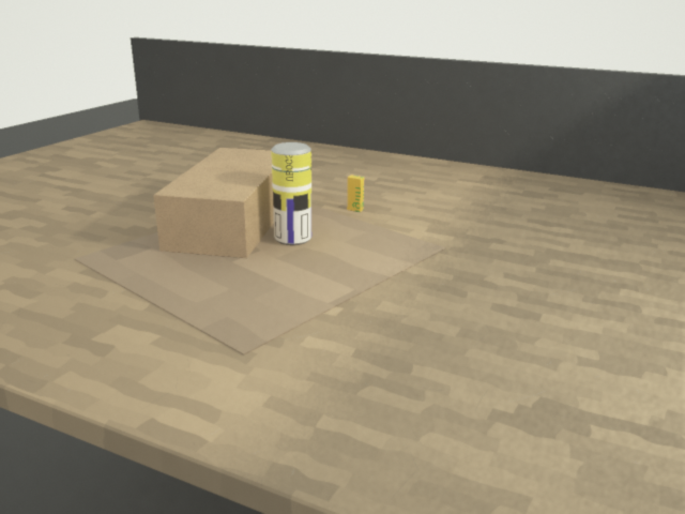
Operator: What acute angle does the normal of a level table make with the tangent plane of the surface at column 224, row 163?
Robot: 90°
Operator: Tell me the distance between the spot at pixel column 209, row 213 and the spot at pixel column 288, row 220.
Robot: 10.7 cm
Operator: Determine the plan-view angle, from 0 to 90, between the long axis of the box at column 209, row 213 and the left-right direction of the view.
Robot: 80°
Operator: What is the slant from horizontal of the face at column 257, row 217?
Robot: 90°
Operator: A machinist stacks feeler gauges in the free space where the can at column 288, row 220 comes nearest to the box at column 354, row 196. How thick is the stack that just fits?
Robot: 12.3 cm
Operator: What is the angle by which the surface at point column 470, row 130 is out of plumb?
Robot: 0°
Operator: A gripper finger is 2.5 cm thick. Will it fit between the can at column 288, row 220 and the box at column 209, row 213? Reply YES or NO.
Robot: NO
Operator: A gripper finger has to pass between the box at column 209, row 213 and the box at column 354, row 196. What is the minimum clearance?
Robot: 9.8 cm
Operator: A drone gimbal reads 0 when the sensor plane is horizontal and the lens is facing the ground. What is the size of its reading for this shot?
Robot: 66°
